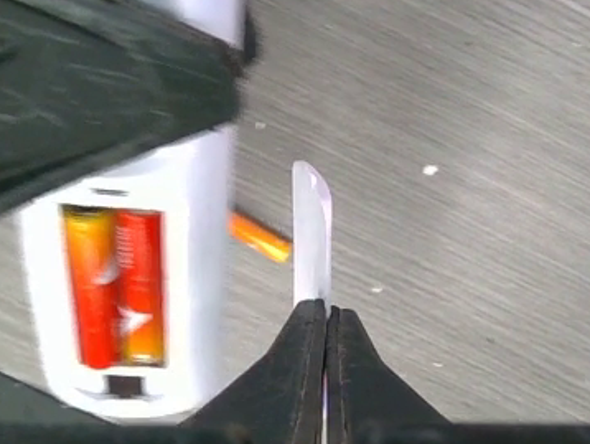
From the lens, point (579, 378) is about 309 mm away.
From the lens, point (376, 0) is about 281 mm away.
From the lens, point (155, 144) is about 111 mm away.
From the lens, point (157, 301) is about 140 mm away.
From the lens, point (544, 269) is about 299 mm away.
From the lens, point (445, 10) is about 279 mm away.
